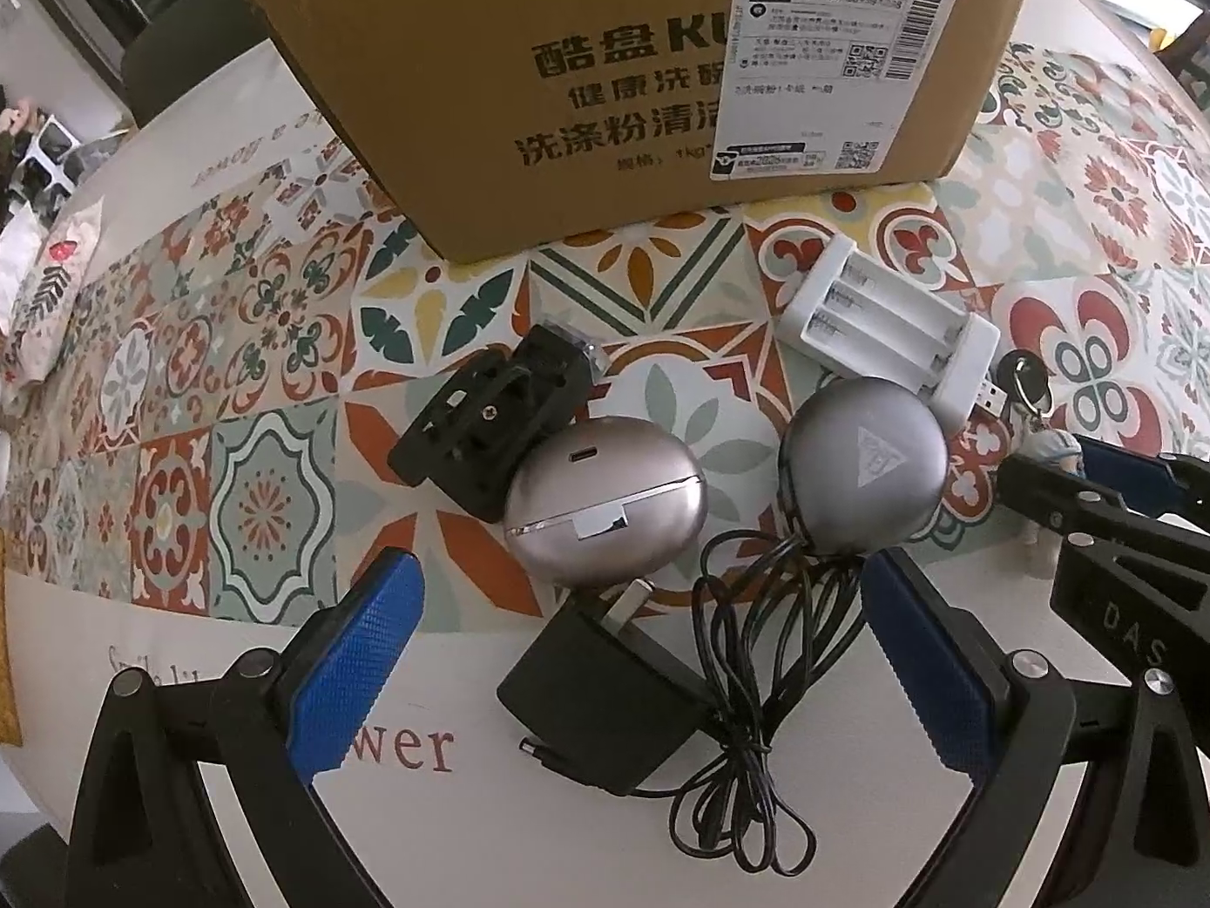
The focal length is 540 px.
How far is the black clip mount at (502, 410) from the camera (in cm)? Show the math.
Real size ~ 6.8 cm
Edge pixels: (440, 490), (565, 331)
Size in the image = sqrt((565 - 440)**2 + (490 - 331)**2) = 202 px
Depth = focal length * real size / size in the image = 540 * 6.8 / 202 = 18.2 cm
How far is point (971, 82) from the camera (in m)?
0.145
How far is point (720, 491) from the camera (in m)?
0.176
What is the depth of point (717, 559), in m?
0.168
